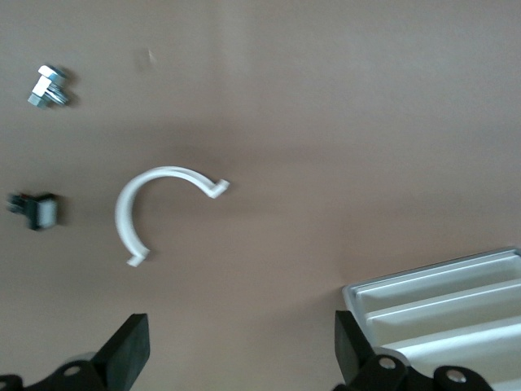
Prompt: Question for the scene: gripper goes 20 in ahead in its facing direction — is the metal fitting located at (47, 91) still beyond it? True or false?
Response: False

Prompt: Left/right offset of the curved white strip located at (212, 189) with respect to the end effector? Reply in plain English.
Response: 2.4 in to the left, roughly.

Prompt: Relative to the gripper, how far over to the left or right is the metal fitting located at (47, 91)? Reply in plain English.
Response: Roughly 10.8 in to the left for the metal fitting located at (47, 91).

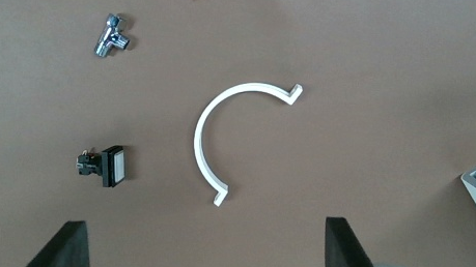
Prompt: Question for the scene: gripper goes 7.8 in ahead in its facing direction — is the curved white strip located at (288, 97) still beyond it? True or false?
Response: True

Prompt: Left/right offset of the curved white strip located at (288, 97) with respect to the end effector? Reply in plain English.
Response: 3.3 in to the right, roughly.

